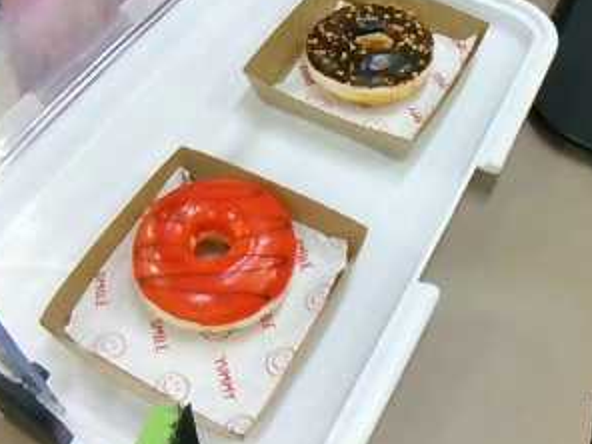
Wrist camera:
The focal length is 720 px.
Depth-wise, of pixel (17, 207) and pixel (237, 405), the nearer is pixel (237, 405).
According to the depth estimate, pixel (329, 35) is 51.1 centimeters from the camera.
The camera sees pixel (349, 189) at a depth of 46.5 centimeters.
